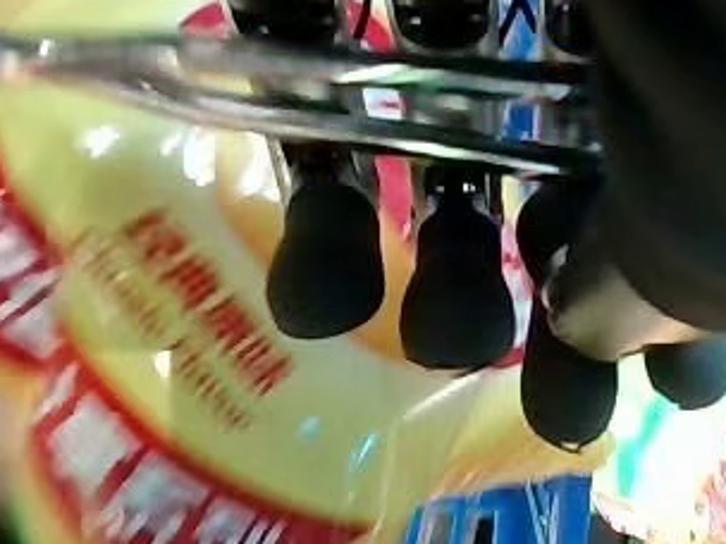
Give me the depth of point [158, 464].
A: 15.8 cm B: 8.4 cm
A
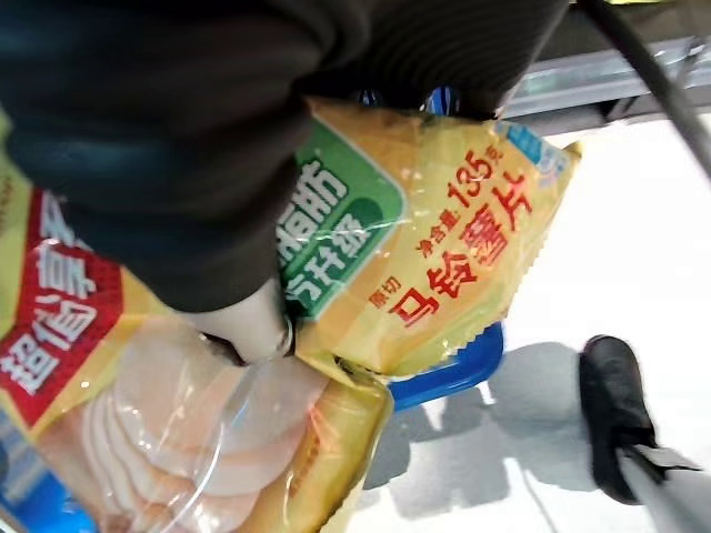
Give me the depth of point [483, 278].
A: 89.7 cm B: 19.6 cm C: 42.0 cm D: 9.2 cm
D
